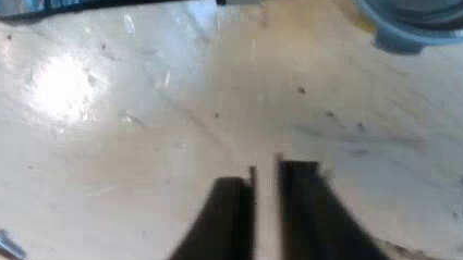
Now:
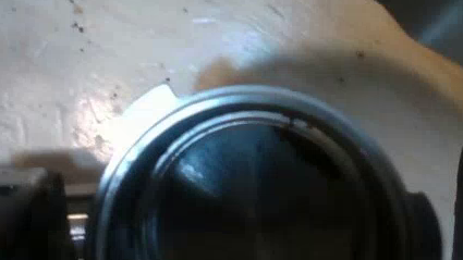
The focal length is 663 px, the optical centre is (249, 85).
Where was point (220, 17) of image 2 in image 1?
out of view
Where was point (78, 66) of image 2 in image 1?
out of view
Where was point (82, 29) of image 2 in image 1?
out of view
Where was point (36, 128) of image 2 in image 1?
out of view
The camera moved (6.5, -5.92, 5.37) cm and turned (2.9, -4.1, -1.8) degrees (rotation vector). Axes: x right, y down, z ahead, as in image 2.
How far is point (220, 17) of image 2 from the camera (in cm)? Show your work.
In image 1: out of view, so can't triangulate
Depth ~ 15.5 cm
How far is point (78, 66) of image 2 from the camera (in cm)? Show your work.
In image 1: out of view, so can't triangulate
Depth ~ 16.0 cm
